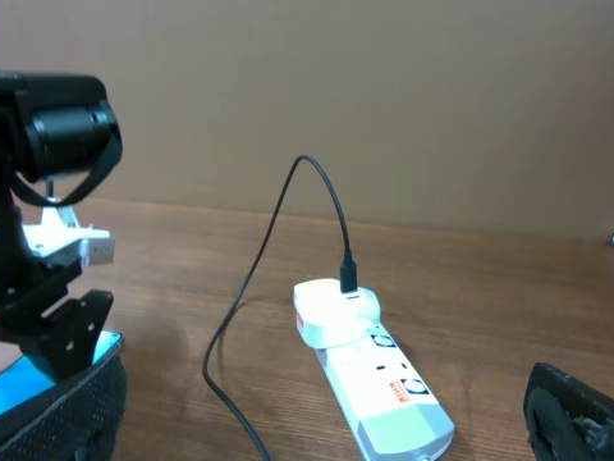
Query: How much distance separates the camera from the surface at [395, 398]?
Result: 29.7 cm
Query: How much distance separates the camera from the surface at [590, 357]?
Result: 36.8 cm
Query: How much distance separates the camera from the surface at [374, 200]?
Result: 63.4 cm
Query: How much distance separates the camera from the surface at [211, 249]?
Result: 55.8 cm
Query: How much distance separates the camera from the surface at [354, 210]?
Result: 64.8 cm
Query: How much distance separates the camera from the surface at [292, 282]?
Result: 48.6 cm
